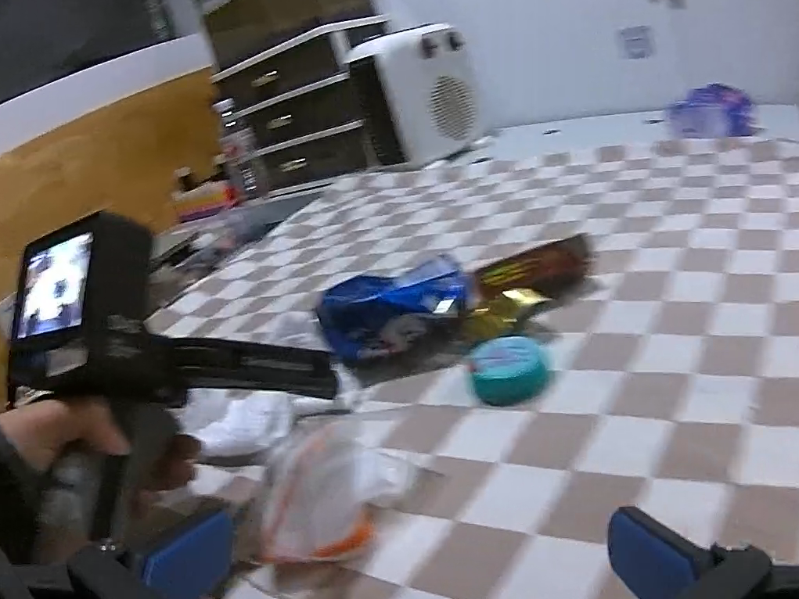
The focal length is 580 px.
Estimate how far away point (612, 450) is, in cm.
26.8
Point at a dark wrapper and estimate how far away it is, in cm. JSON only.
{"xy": [537, 267], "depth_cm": 39.1}
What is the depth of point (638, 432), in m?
0.272
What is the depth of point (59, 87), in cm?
98.0
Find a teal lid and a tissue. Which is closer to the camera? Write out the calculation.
Teal lid: at (505, 372), depth ~ 32.5 cm
Tissue: at (249, 422), depth ~ 35.8 cm
Comparison: 32.5 < 35.8
Answer: teal lid
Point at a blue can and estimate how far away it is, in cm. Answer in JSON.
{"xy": [388, 309], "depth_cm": 37.3}
